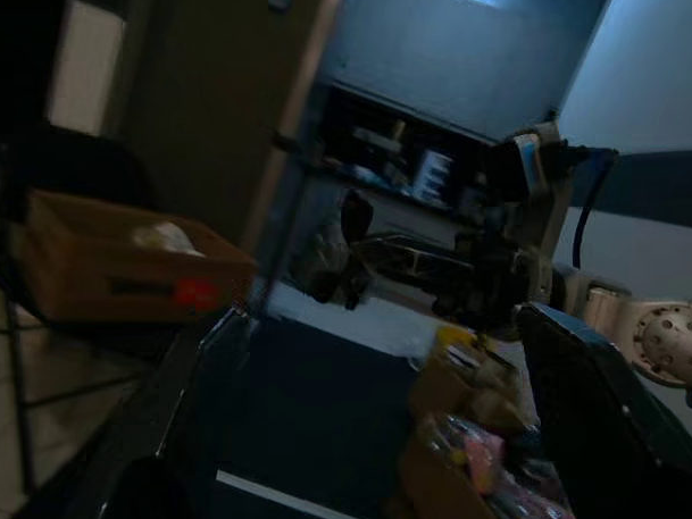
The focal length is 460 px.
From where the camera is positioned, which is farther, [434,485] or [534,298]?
[434,485]

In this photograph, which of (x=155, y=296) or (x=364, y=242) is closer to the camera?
(x=364, y=242)

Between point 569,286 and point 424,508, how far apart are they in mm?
855

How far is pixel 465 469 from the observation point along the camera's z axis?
38.01 inches

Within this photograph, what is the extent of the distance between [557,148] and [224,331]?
0.890ft

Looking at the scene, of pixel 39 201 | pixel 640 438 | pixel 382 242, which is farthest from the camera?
pixel 39 201

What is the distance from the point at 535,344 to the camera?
100 mm

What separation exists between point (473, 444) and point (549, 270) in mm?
830

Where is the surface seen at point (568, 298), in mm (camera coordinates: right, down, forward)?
(153, 26, 316)

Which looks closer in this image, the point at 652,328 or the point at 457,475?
the point at 652,328

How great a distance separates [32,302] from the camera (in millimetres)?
910

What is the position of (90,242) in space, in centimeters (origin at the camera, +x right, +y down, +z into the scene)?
(-48.3, -3.3, 86.5)

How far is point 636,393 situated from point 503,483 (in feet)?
3.49

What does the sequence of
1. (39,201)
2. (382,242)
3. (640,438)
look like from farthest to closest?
(39,201), (382,242), (640,438)

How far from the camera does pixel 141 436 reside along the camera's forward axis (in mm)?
66

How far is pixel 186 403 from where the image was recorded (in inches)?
2.84

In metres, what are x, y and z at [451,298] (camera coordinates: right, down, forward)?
(0.069, 0.025, 0.302)

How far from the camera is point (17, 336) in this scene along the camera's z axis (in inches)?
37.85

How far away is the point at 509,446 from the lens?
110.3 centimetres

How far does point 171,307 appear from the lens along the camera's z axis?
100.3cm

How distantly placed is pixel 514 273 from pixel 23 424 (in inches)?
42.99

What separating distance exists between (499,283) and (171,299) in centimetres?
85.3

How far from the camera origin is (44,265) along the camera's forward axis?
2.917 feet
